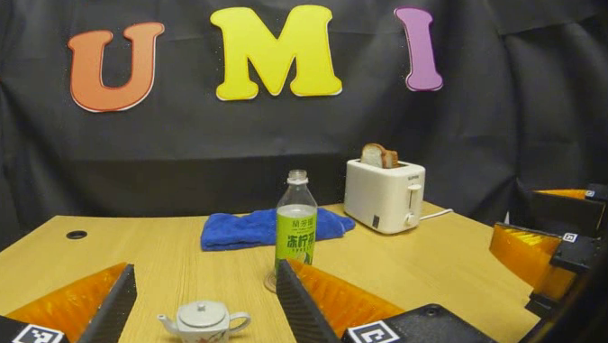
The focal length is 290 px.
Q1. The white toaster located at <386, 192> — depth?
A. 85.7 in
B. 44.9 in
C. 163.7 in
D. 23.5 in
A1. D

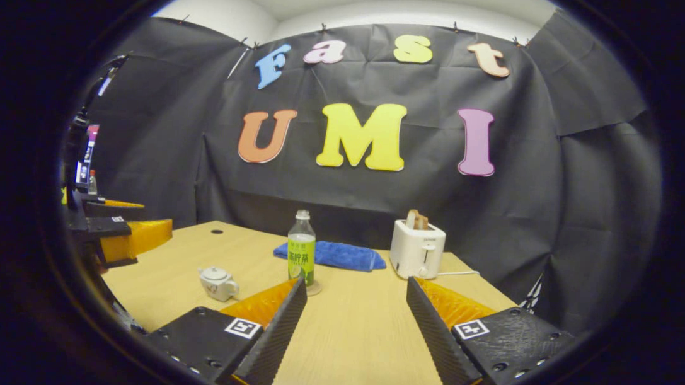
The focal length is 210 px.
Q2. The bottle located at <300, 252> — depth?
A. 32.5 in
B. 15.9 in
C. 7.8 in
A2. B

